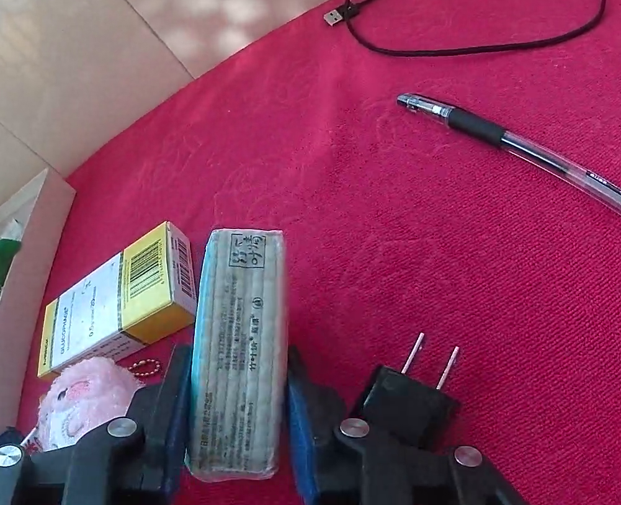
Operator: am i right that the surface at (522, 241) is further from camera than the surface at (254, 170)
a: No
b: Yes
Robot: a
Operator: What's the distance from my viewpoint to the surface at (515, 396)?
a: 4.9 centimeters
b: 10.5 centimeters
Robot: b
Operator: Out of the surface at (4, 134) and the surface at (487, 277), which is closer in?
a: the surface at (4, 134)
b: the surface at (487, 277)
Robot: b
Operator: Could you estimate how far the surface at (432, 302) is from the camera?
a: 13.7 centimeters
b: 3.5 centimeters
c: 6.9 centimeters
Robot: a
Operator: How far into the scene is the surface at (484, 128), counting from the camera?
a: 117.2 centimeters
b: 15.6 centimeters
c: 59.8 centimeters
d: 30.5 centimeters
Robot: b
